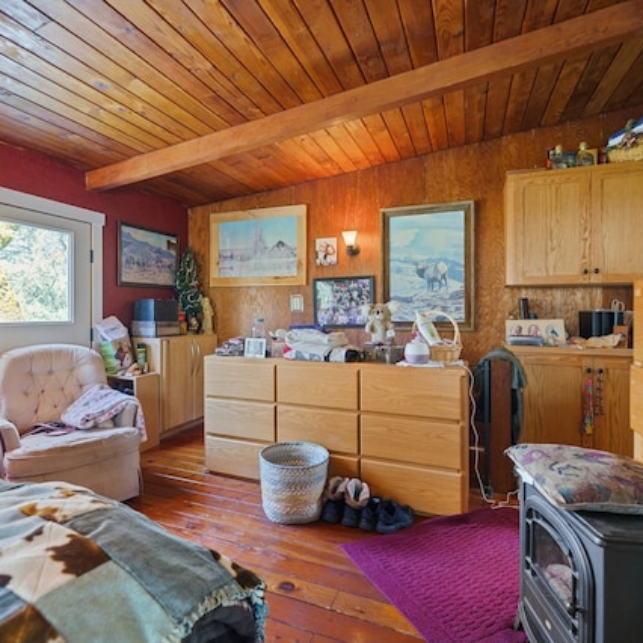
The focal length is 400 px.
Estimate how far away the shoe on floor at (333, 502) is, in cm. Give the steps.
Edge pixels: (337, 476), (330, 523)
True size ≈ 27.6 cm
Size in pixels = sqrt((337 - 330)^2 + (523 - 476)^2) = 48 px
Depth = focal length * true size / size in pixels = 400 * 27.6 / 48 = 230.0 cm
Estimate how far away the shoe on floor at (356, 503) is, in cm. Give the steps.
Edge pixels: (358, 479), (358, 527)
True size ≈ 27.7 cm
Size in pixels = 527 - 479 = 48 px
Depth = focal length * true size / size in pixels = 400 * 27.7 / 48 = 230.8 cm
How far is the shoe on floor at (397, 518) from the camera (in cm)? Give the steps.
Edge pixels: (377, 516), (414, 516)
True size ≈ 20.3 cm
Size in pixels = 414 - 377 = 37 px
Depth = focal length * true size / size in pixels = 400 * 20.3 / 37 = 219.5 cm
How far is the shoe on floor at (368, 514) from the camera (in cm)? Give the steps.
Edge pixels: (371, 497), (367, 531)
True size ≈ 19.1 cm
Size in pixels = sqrt((371 - 367)^2 + (531 - 497)^2) = 34 px
Depth = focal length * true size / size in pixels = 400 * 19.1 / 34 = 224.7 cm
